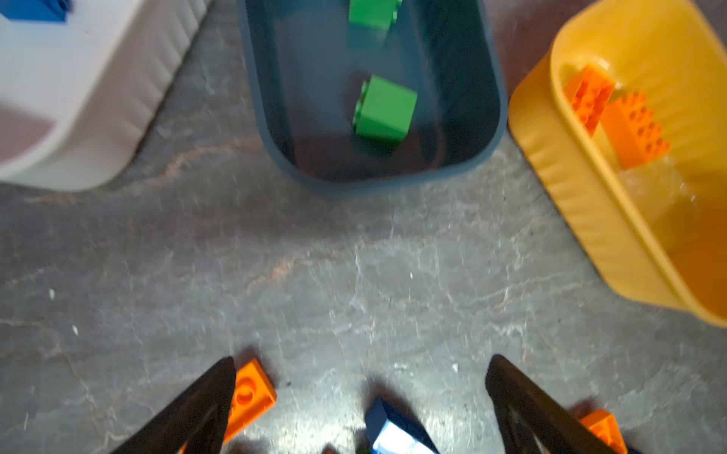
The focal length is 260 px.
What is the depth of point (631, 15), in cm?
22.5
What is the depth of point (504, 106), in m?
0.17
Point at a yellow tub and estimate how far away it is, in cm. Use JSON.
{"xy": [652, 41], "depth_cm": 23.4}
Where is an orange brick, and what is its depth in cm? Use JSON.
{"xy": [632, 129], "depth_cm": 24.1}
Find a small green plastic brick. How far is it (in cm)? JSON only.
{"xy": [387, 101], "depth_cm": 19.5}
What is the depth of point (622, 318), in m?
0.24
